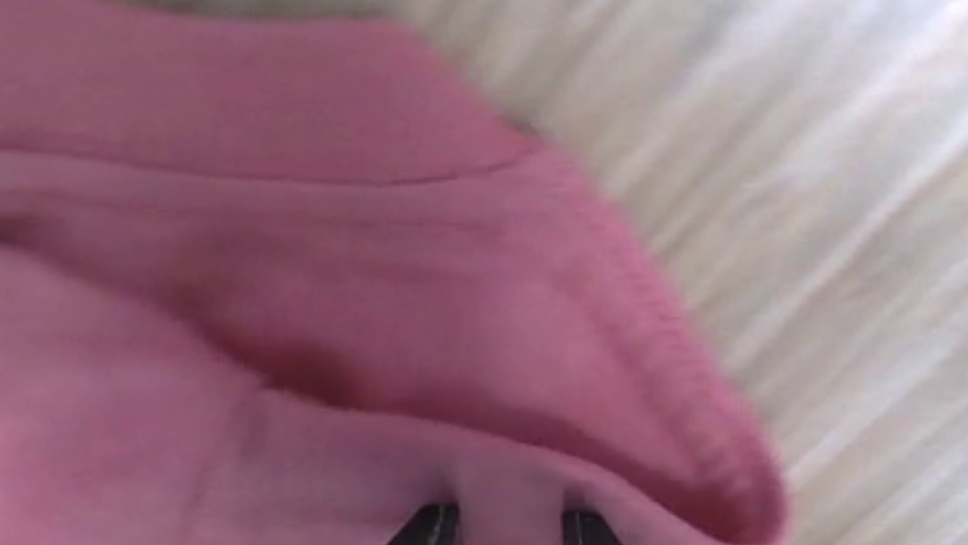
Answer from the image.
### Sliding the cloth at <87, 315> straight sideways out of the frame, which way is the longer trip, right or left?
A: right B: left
A

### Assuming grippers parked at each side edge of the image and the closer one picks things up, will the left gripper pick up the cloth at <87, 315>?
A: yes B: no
A

